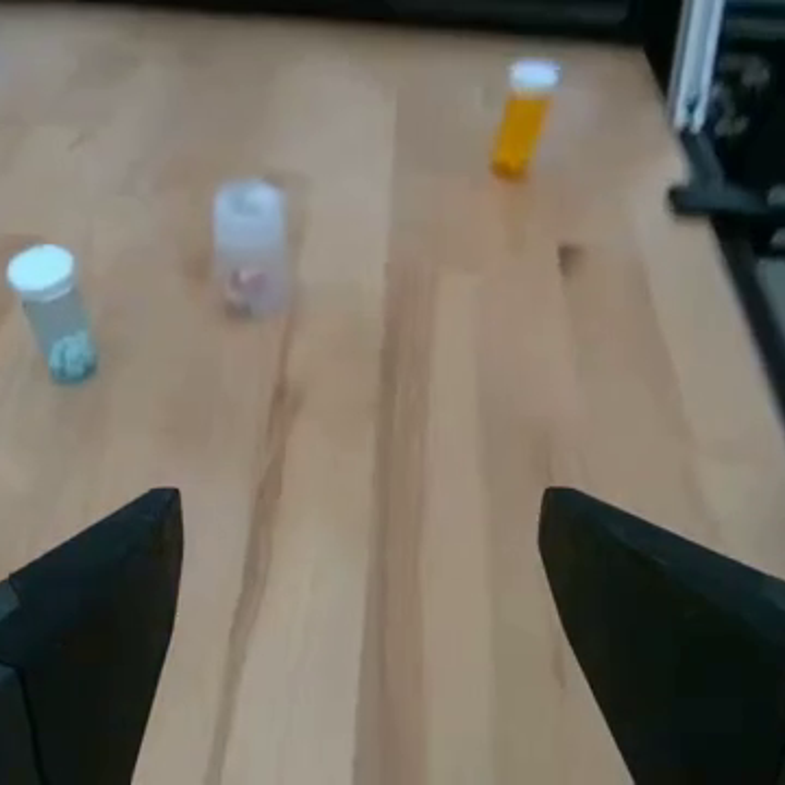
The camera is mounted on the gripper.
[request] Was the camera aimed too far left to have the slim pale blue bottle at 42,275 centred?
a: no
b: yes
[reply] a
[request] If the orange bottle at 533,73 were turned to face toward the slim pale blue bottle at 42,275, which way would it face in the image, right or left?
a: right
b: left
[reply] b
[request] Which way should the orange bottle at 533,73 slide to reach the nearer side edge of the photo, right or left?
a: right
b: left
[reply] a
